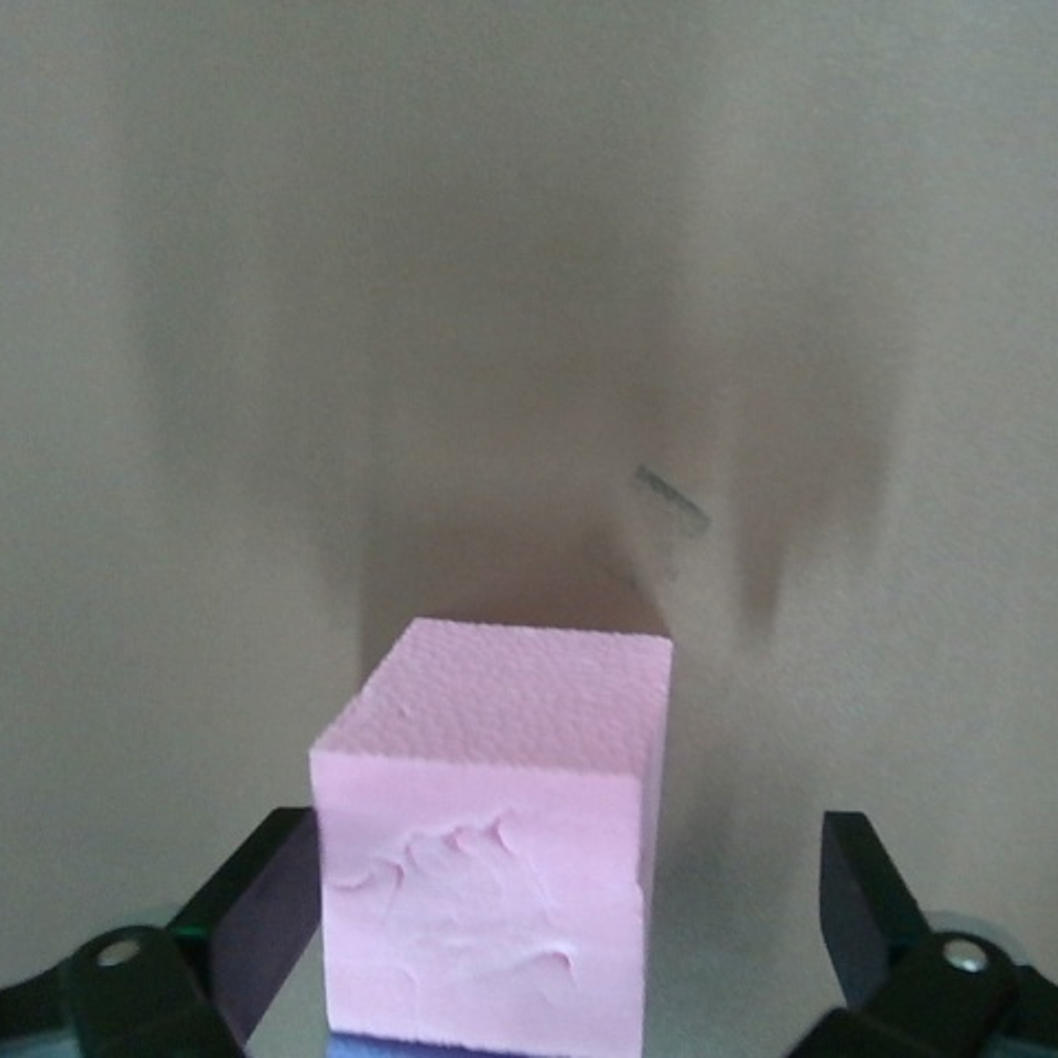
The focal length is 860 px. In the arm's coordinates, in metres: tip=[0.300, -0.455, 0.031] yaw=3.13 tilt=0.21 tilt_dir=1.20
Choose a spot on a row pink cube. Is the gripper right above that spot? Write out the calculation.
Row pink cube: at (499, 860)
Where the gripper would land: (570, 861)
Offset right in the picture: about -0.009 m
Offset up in the picture: about 0.013 m
Picture right, in the arm's axes = (cos(yaw), sin(yaw)) = (cos(3.13), sin(3.13)) = (-1.000, 0.012)
Picture up, in the arm's axes = (-sin(yaw), cos(yaw)) = (-0.012, -1.000)
Move = offset right * picture right + offset up * picture up = -0.009 * (-1.000, 0.012) + 0.013 * (-0.012, -1.000) = (0.009, -0.013) m
New position = tip + move = (0.300, -0.455) + (0.009, -0.013) = (0.309, -0.468) m
Length of the move = sqrt(0.009^2 + (-0.013)^2) = 0.016 m
Lined up (within 0.02 m)? 0.016 < 0.02, so yes
